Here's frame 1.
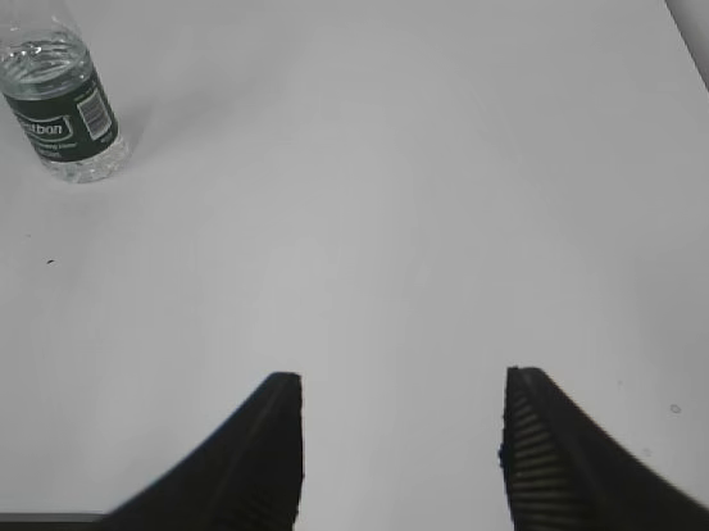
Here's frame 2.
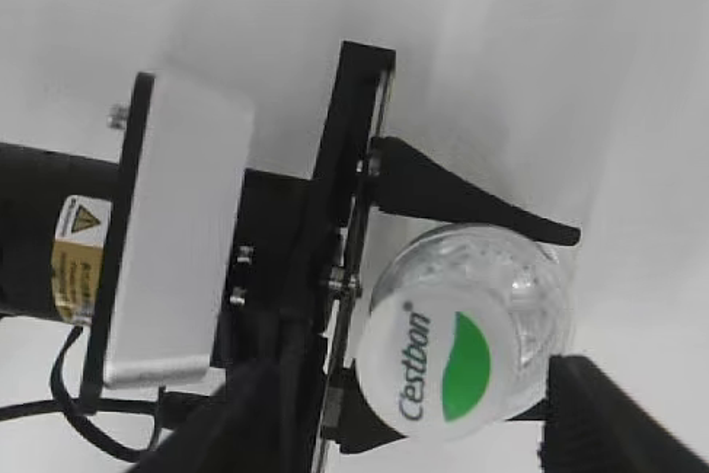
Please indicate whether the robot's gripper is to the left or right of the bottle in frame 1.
right
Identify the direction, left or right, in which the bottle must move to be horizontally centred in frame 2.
left
